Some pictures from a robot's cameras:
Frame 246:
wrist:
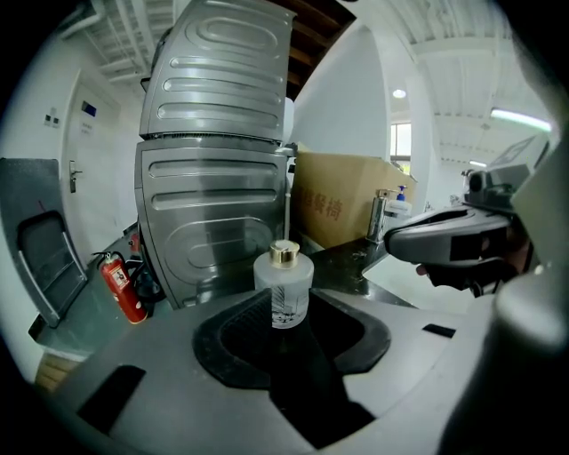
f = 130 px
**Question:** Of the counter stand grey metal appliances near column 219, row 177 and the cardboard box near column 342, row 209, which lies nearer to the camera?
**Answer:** The counter stand grey metal appliances.

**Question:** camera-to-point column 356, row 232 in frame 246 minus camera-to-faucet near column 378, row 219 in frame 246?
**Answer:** Approximately 11.1 cm.

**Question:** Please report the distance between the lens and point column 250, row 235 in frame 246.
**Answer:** Approximately 48.3 cm.

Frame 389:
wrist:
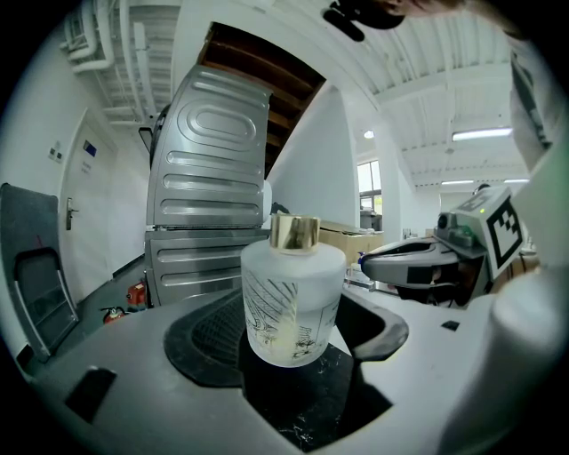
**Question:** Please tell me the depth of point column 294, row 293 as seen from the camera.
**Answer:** Approximately 6.7 cm.

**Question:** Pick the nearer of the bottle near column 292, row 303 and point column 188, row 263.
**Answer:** The bottle near column 292, row 303.

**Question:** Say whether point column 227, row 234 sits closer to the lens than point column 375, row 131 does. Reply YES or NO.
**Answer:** YES.

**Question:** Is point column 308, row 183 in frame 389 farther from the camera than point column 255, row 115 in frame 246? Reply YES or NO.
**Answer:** YES.

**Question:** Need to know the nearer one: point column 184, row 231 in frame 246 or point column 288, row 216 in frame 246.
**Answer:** Point column 184, row 231 in frame 246.

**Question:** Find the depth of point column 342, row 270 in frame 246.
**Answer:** Approximately 25.5 cm.

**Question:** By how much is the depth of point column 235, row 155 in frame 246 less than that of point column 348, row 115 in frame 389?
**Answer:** 65.6 cm.

